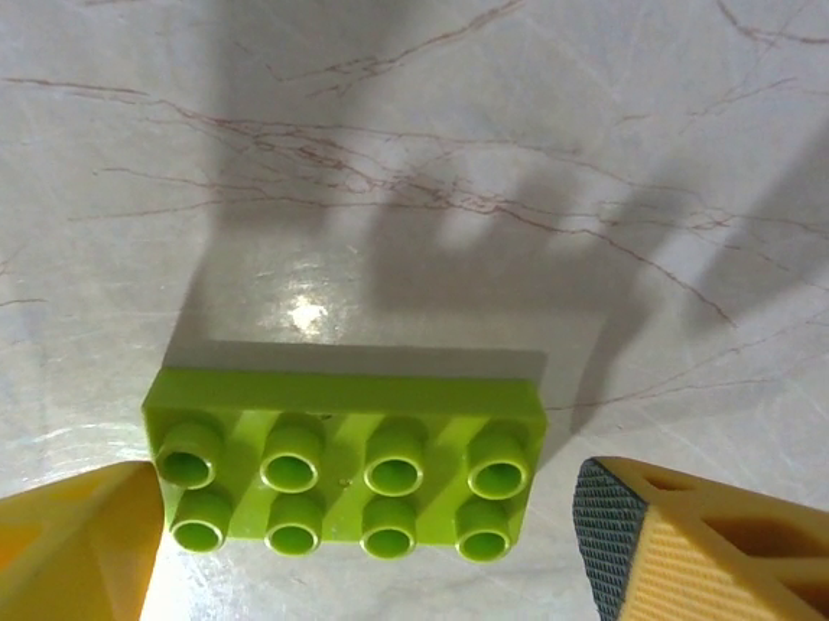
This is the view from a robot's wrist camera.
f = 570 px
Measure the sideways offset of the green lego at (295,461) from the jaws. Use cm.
left by 1.2 cm
